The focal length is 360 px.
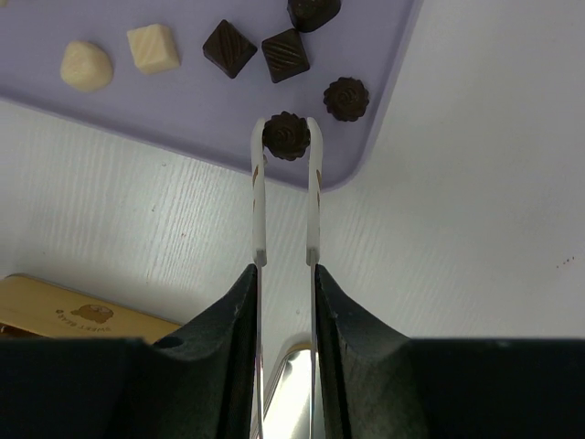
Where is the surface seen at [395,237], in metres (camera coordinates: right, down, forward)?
(0.076, 0.012, 0.261)

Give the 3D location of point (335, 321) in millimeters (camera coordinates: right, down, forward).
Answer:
(11, 25, 87)

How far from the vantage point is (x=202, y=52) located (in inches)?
9.54

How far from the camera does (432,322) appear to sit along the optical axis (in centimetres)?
27.2

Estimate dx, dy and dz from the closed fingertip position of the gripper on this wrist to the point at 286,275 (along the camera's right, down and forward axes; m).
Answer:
(-0.001, 0.021, 0.122)

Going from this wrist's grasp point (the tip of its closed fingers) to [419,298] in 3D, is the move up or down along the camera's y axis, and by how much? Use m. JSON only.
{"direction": "down", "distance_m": 0.038}

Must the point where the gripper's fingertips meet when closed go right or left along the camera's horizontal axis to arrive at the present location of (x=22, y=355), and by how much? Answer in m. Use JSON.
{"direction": "left", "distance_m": 0.023}

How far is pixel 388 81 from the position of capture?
9.31 inches

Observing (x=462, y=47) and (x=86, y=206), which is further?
(x=86, y=206)

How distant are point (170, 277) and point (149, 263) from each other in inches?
0.76

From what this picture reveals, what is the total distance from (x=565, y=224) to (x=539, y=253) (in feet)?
0.087

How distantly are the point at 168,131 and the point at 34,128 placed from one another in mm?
102

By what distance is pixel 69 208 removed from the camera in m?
0.271

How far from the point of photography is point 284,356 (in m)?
0.284

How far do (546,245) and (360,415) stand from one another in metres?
0.262

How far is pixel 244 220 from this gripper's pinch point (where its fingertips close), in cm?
12.2

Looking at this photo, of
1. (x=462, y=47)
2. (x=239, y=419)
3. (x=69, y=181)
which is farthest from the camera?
(x=69, y=181)

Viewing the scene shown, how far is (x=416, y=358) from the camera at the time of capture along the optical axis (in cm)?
3.7

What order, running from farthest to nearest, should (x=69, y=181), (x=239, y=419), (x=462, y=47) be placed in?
(x=69, y=181) > (x=462, y=47) > (x=239, y=419)

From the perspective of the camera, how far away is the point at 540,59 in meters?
0.233

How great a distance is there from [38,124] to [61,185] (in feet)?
0.151

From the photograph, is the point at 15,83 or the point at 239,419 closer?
the point at 239,419

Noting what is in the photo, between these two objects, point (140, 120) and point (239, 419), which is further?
point (140, 120)

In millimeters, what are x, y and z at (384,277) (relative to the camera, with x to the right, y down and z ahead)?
(70, 43, 267)

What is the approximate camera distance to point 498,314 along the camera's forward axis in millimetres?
269

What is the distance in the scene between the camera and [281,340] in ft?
0.926

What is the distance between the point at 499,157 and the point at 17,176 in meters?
0.353
